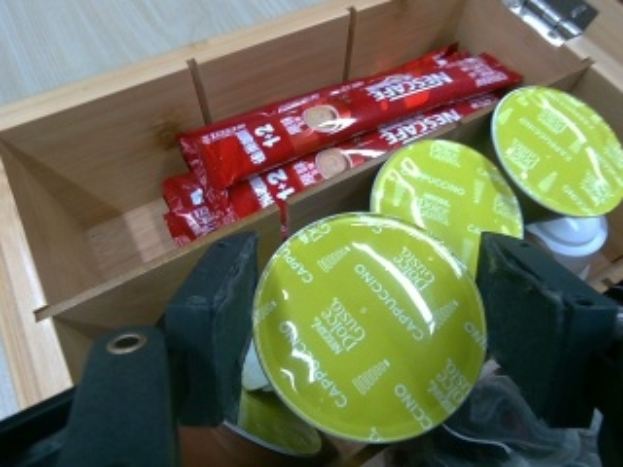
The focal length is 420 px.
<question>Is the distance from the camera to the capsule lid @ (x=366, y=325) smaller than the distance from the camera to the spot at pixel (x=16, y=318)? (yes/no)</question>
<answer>Yes</answer>
